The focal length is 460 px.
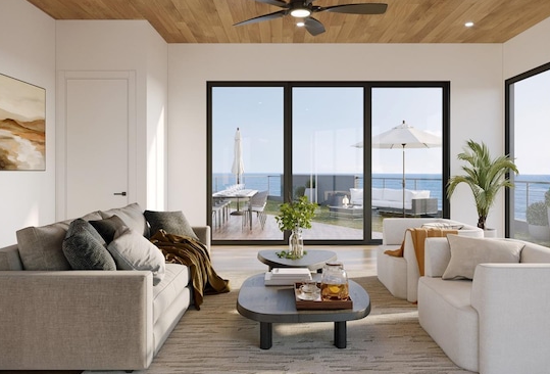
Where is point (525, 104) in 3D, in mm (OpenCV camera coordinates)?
(3562, -1171, 6483)

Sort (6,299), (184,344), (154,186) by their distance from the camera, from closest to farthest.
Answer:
(6,299) → (184,344) → (154,186)

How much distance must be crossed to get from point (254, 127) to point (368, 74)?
192 cm

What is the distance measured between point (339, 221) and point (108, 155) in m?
3.49

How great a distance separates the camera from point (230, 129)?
712cm

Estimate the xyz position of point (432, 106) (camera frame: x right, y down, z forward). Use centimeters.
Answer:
(243, -124, 706)

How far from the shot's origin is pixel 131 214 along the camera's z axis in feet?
13.6

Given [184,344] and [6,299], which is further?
[184,344]

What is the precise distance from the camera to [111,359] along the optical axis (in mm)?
2602

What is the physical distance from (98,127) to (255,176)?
237 cm

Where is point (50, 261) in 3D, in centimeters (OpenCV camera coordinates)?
(-132, 44, 274)

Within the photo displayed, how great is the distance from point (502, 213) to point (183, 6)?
5427 mm

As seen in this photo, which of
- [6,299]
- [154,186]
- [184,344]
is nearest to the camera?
[6,299]

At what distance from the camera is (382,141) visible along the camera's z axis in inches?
277

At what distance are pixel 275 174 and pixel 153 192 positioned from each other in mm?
1889

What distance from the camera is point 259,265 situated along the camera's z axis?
5643 millimetres

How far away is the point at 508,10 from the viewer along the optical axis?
539 cm

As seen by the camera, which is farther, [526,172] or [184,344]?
[526,172]

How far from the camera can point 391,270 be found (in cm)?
428

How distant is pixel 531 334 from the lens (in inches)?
100

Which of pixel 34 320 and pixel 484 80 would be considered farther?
pixel 484 80

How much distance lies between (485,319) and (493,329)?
0.07 m

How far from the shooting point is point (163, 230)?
14.3ft
